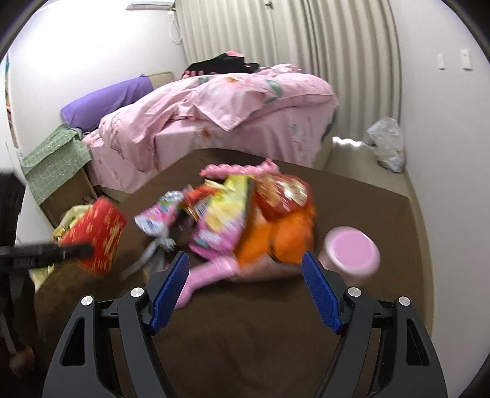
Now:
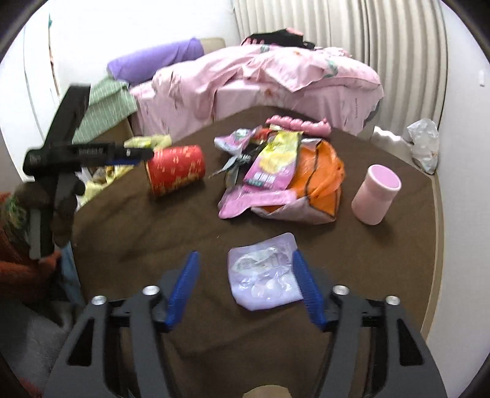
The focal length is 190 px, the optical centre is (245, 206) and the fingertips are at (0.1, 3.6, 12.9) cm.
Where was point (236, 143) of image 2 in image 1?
[162, 217]
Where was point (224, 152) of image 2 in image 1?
[146, 235]
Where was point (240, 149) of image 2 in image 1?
[165, 226]
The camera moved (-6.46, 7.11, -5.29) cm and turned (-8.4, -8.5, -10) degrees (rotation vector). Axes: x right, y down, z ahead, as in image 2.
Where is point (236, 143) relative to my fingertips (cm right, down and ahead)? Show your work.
Match in image 1: (162, 217)
Lens distortion: too large to triangulate
Estimated depth ≈ 32.9 cm
Right of the camera ≈ -1.5 cm
Down from the camera ≈ -11.3 cm
Offset = (right, down, depth) - fingertips = (-1.5, -11.3, 32.9) - (0.1, 3.6, 12.9) = (-1.6, -14.9, 20.0) cm
Between the fingers? no
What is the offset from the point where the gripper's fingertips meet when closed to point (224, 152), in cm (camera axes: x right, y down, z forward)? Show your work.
Match in image 1: (146, 235)
Lens distortion: too large to triangulate
Estimated depth ≈ 34.0 cm
Right of the camera ≈ -3.8 cm
Down from the camera ≈ -9.9 cm
Offset = (right, down, depth) - fingertips = (-3.8, -9.9, 34.0) - (0.1, 3.6, 12.9) = (-3.9, -13.5, 21.1) cm
Between the fingers? no
